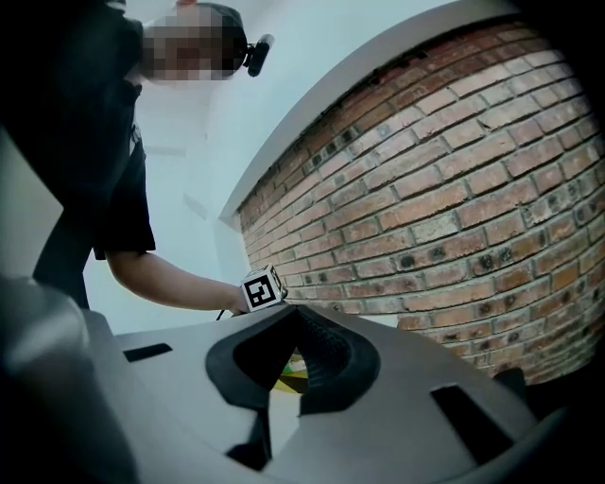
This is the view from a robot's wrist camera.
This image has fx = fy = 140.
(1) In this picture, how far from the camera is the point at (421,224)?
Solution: 29.3 cm
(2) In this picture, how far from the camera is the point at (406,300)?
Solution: 32.4 cm
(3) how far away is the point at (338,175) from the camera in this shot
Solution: 44.0 cm
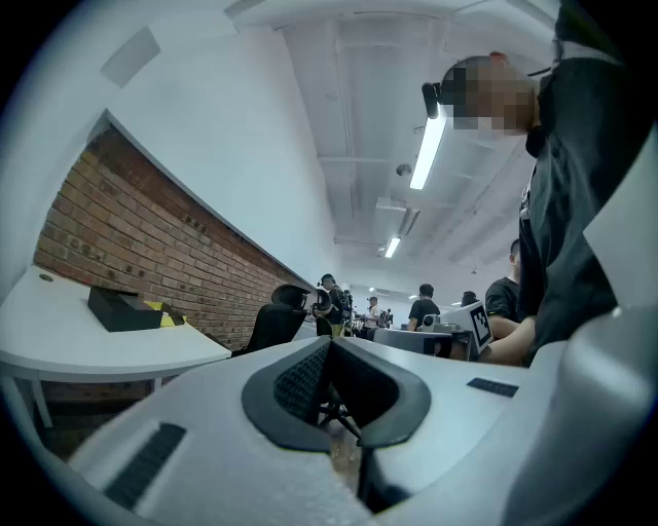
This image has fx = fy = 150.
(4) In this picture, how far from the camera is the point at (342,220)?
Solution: 379.7 cm
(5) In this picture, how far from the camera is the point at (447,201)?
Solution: 242.6 cm
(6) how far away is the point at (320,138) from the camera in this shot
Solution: 192.3 cm
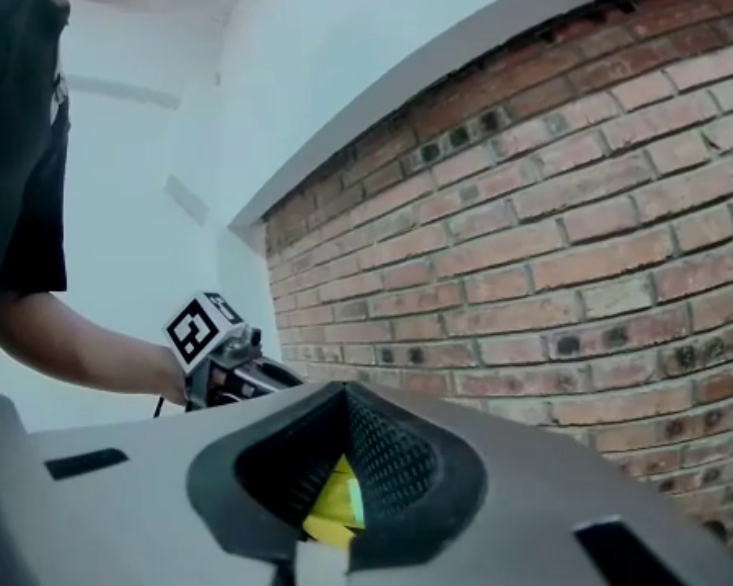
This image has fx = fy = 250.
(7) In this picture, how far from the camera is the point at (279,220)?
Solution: 85.8 cm
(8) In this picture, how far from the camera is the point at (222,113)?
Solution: 88.6 cm
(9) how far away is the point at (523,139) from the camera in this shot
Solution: 34.7 cm
